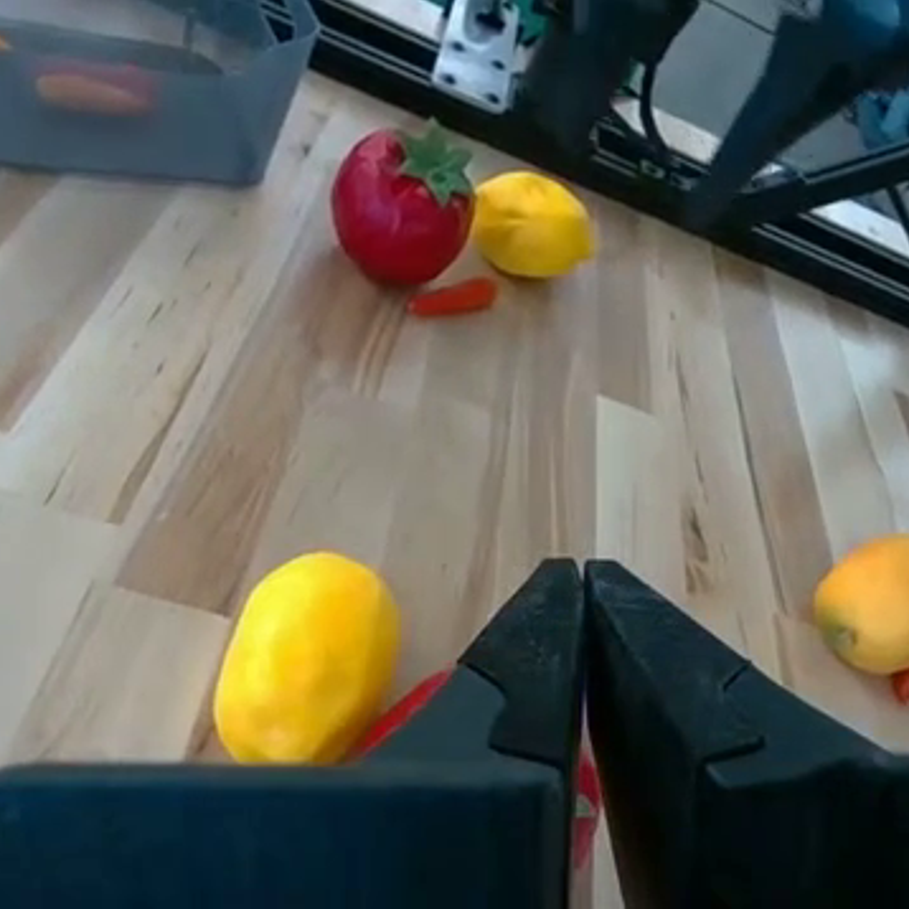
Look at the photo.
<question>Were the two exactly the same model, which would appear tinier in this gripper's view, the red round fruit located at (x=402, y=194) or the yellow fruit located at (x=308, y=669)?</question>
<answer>the red round fruit</answer>
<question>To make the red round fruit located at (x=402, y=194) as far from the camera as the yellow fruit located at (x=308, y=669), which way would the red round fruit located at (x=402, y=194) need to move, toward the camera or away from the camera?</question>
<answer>toward the camera</answer>
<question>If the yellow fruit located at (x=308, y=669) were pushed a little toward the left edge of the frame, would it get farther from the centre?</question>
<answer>yes</answer>
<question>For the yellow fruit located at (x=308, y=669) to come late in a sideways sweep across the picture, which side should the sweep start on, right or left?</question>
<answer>right</answer>
